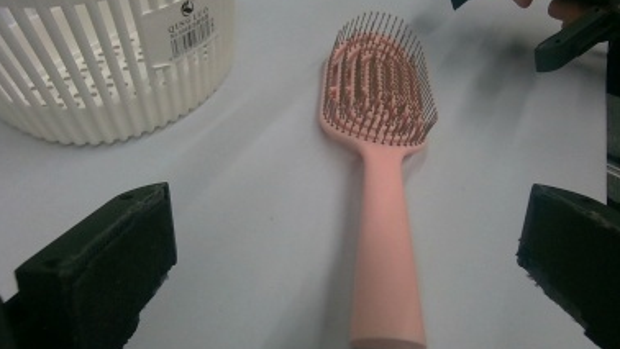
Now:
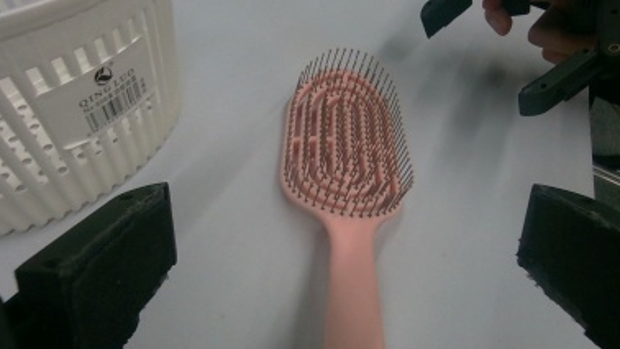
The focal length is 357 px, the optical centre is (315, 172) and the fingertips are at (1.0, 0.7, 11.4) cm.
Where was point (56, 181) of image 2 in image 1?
[141, 96]
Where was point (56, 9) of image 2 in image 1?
out of view
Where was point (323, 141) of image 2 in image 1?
[358, 90]
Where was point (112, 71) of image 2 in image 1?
[193, 5]
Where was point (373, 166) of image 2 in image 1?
[400, 110]
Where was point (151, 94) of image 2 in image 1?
[216, 35]
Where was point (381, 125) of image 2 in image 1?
[408, 80]
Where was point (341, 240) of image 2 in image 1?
[374, 161]
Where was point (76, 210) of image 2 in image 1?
[149, 132]
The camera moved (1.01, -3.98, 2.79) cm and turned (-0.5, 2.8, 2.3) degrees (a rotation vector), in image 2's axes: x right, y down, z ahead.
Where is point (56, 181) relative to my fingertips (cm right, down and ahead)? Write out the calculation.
Match in image 1: (141, 96)
Lens distortion: small
Corrected for the turn = (141, 96) rotated by (0.5, -2.8, -2.3) degrees = (115, 98)
Shift in y = 98 - 181 = -83 px
Pixels from centre = 98 - 172 = -74 px
Depth = (focal length · move down - pixels from centre · move ahead) / shift = (357 · (-3.98) - (-74) · 2.79) / (-83) = (-1420.86 - (-206.46)) / (-83) = -1214.4 / (-83) = 14.6 cm
Right of the camera = (x - centre x) · depth / focal length = (56 - 315) · 14.6 / 357 = -10.6 cm
Down from the camera = (y - centre y) · depth / focal length = (181 - 172) · 14.6 / 357 = 0.4 cm
Offset = (right, down, depth) - fingertips = (-10.6, 0.4, 14.6) - (1.0, 0.7, 11.4) = (-11.6, -0.3, 3.2) cm
Between the fingers? no
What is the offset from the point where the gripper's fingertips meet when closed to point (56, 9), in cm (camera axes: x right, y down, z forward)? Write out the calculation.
Match in image 1: out of view, so can't triangulate
Estimated depth ≈ 11.0 cm
Right of the camera = (x - centre x) · depth / focal length = (56 - 315) · 11.0 / 357 = -8.0 cm
Down from the camera = (y - centre y) · depth / focal length = (9 - 172) · 11.0 / 357 = -5.0 cm
Offset = (right, down, depth) - fingertips = (-8.0, -5.0, 11.0) - (1.0, 0.7, 11.4) = (-9.0, -5.7, -0.4) cm
Between the fingers? no
